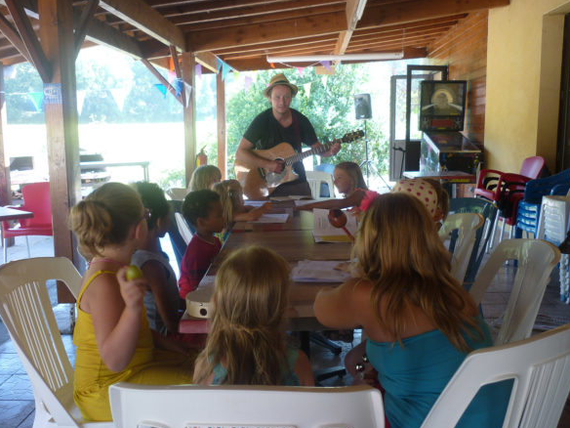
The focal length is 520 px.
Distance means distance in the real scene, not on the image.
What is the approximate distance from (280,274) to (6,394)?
2163 mm

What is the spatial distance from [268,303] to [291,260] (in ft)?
2.72

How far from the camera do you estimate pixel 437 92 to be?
26.8 ft

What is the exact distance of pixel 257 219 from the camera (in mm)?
2977

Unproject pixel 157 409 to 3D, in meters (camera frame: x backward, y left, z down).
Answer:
(-0.80, 0.20, 0.30)

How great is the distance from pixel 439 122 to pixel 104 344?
25.0 ft

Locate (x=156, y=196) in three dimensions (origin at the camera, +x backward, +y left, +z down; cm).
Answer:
(-230, 57, -8)

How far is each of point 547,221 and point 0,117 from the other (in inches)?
269

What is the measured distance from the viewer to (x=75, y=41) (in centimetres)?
397

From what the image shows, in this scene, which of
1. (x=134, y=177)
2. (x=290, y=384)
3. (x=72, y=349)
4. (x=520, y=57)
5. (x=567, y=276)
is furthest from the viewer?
(x=134, y=177)

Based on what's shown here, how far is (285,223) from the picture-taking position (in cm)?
293

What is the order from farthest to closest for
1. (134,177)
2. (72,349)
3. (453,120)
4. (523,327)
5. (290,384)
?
(134,177), (453,120), (72,349), (523,327), (290,384)

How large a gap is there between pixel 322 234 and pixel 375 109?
1334 cm

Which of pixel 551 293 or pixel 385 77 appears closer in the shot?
pixel 551 293

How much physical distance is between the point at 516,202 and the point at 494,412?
14.1ft

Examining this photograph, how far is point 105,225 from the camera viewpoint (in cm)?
154

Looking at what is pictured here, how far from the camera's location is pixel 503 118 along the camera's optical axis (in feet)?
22.4

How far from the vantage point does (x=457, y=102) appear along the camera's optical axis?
8226 millimetres

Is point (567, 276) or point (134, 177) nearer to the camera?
point (567, 276)

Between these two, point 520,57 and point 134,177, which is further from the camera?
point 134,177

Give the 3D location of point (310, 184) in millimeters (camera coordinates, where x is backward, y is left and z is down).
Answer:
(-5859, -293, -337)

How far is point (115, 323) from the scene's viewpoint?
139 centimetres

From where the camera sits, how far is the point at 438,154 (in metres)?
7.48
